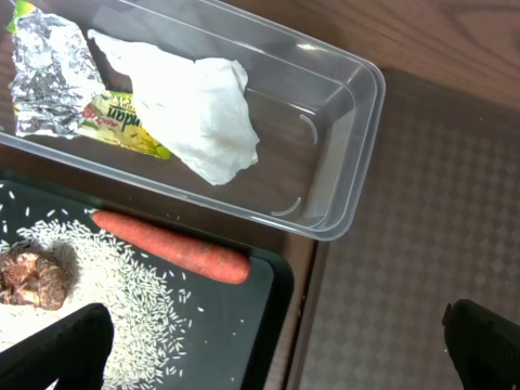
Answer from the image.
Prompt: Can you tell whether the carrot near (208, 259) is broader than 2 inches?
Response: no

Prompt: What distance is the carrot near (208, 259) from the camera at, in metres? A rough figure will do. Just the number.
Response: 0.28

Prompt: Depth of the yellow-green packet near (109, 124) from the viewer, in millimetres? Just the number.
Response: 289

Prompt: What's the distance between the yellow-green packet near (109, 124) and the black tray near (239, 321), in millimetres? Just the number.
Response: 200

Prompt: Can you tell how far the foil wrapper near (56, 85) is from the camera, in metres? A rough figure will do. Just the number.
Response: 0.28

